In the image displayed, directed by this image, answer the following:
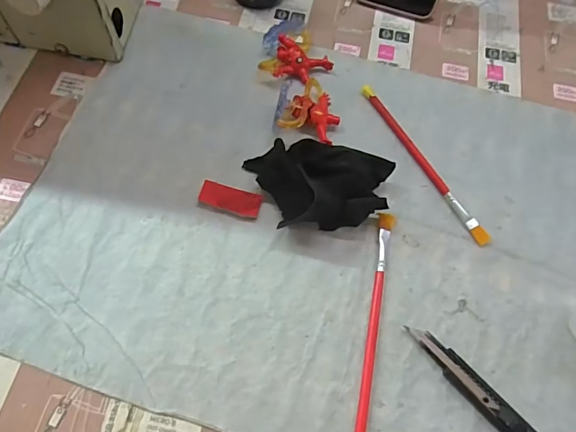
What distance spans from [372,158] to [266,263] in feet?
0.34

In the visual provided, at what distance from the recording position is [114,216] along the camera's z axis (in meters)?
0.30

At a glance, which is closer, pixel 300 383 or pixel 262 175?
pixel 300 383

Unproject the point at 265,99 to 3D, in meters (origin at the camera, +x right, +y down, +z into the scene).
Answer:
(-0.018, -0.094, 0.343)

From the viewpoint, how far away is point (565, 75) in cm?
37.4

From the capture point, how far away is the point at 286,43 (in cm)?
35.2

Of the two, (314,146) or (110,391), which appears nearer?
(110,391)

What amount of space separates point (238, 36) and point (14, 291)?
264 mm

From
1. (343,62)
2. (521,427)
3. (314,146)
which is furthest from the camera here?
(343,62)

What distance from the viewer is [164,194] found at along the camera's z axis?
30.8 centimetres

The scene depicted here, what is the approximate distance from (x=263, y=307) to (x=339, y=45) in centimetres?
24.1

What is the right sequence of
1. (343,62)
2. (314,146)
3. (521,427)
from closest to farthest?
(521,427) < (314,146) < (343,62)

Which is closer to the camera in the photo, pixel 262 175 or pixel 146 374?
pixel 146 374

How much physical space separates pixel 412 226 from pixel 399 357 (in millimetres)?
92

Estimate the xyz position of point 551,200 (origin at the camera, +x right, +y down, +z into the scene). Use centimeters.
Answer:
(19.8, -1.2, 32.1)

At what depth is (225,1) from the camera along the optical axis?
393 millimetres

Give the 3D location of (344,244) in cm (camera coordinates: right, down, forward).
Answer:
(3.9, 2.0, 29.9)

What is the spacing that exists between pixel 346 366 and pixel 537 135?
24.2 cm

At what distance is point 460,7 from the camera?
1.325ft

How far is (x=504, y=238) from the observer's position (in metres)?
0.31

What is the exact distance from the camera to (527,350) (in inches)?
10.86

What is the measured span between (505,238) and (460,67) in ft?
0.53

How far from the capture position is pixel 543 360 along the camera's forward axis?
0.27 meters
